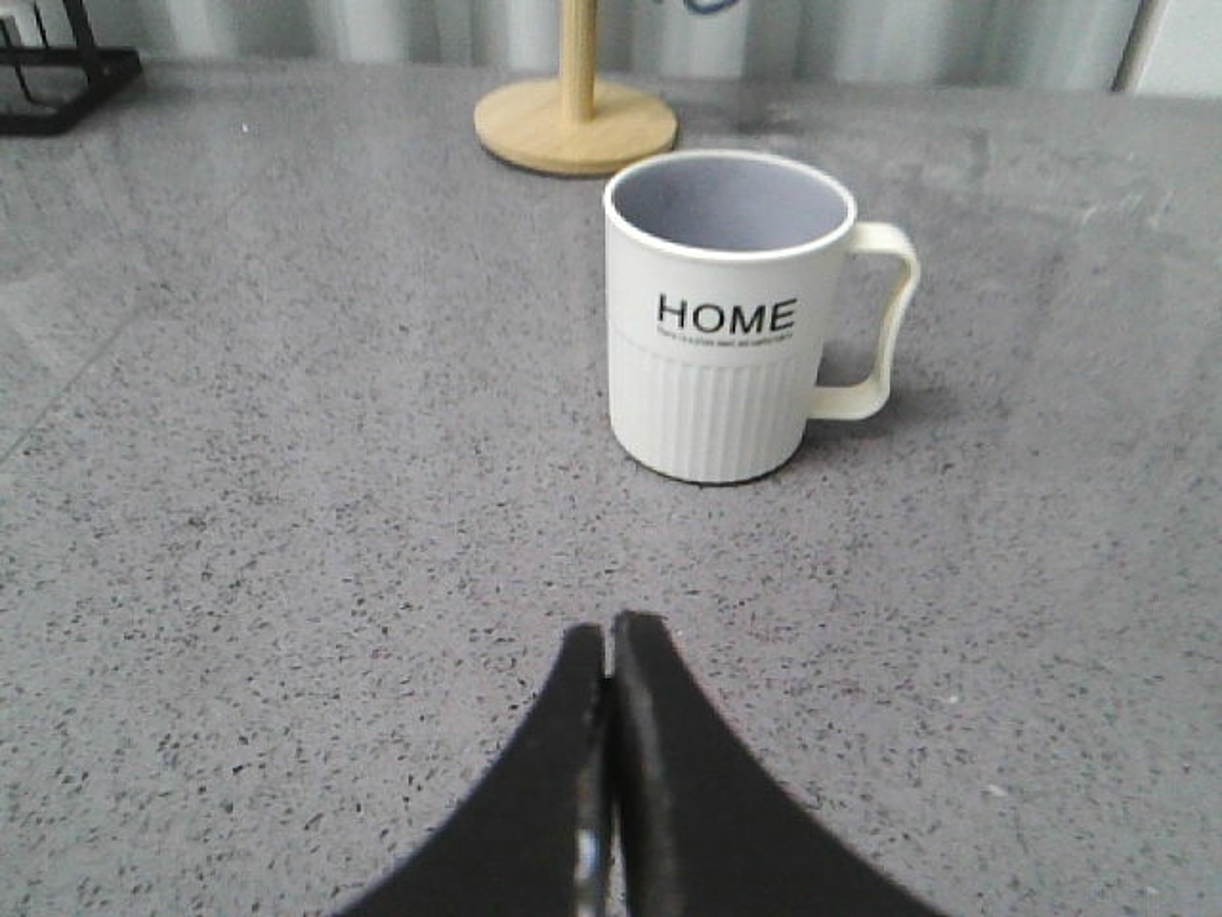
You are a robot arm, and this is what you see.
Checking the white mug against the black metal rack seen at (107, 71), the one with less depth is the white mug.
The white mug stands 9.4cm high.
